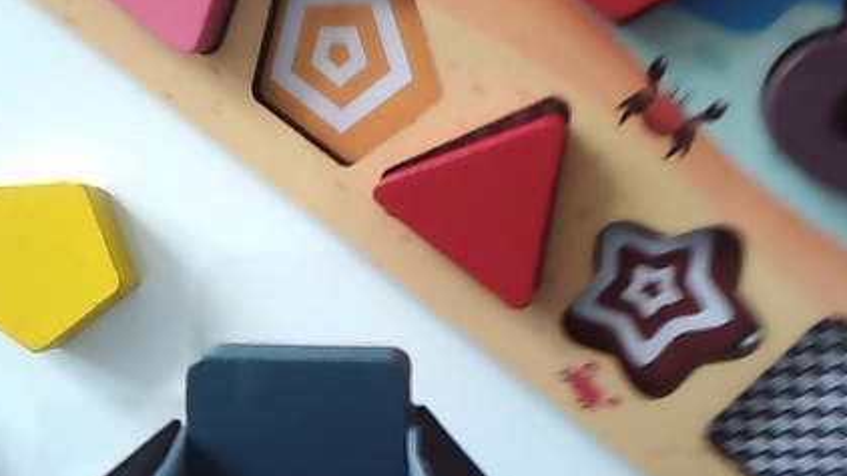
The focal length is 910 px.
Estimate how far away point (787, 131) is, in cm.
15.1
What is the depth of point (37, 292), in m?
0.184
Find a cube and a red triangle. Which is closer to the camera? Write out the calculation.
Cube: pixel (302, 462), depth ≈ 11.1 cm
Red triangle: pixel (486, 195), depth ≈ 16.6 cm
Depths: 11.1 < 16.6
Closer to the camera: cube
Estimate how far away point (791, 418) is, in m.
0.175
